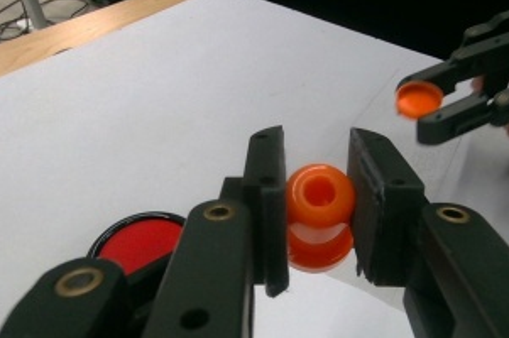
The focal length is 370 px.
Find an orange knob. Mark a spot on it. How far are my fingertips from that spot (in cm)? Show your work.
Where the fingertips would meet: pixel (307, 178), depth ≈ 10.8 cm
Orange knob: pixel (318, 188), depth ≈ 10.3 cm
Ahead = object depth - fingertip depth = 10.3 - 10.8 = -0.5 cm
Right of the fingertips ≈ 0.3 cm
Down from the fingertips ≈ 0.3 cm
Distance = sqrt(ahead^2 + right^2 + down^2) = sqrt((-0.5)^2 + 0.3^2 + 0.3^2) = 0.7 cm
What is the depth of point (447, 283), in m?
0.064
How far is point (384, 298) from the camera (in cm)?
22.4
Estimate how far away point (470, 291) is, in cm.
5.7
